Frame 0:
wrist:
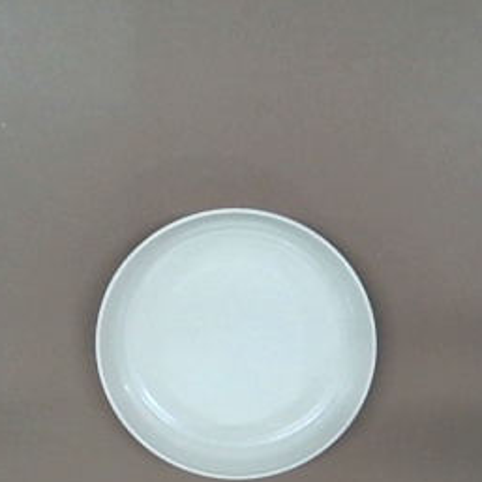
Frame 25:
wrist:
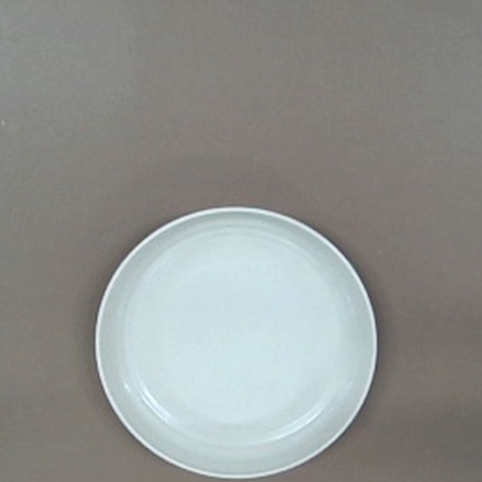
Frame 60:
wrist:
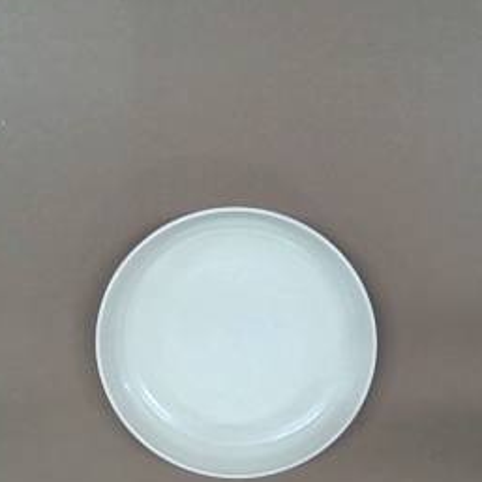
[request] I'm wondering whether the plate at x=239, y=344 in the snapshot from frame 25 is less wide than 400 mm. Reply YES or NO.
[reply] YES
